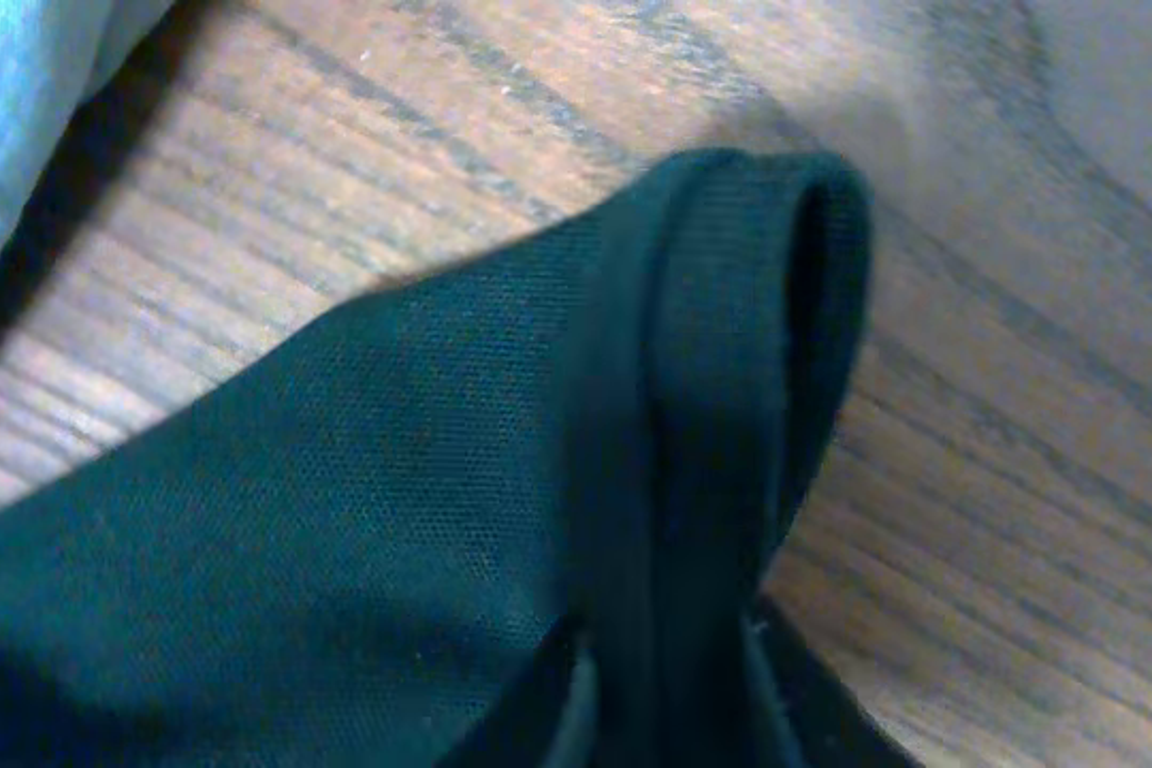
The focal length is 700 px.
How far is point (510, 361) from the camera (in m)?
0.093
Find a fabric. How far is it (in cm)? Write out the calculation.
Pixel: (417, 470)
Edges: (99, 458), (822, 458)
Size in pixels = 822 - 99 = 723 px
Physical size: about 10.4 cm
Depth = focal length * physical size / size in pixels = 700 * 10.4 / 723 = 10.1 cm
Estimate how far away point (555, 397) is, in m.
0.092
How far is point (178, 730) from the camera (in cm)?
10.1
